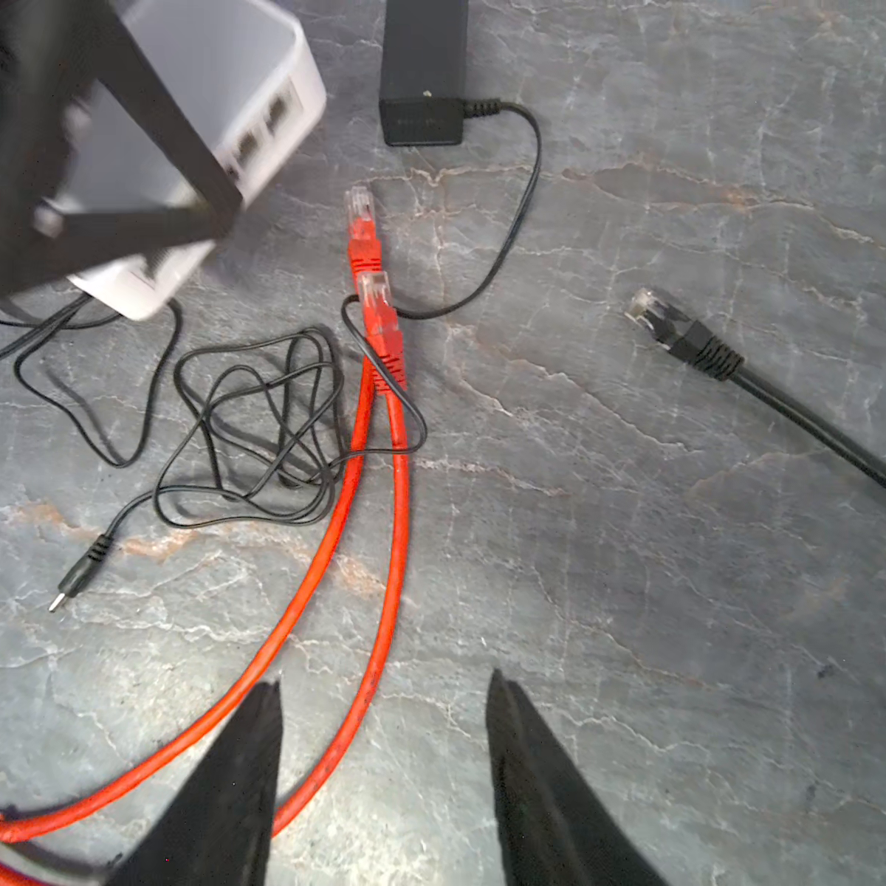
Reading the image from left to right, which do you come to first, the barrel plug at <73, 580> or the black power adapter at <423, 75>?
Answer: the barrel plug
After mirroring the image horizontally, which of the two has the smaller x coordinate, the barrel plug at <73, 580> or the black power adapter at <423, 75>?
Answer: the black power adapter
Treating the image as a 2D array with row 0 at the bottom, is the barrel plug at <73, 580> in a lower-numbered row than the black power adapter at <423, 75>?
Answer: yes
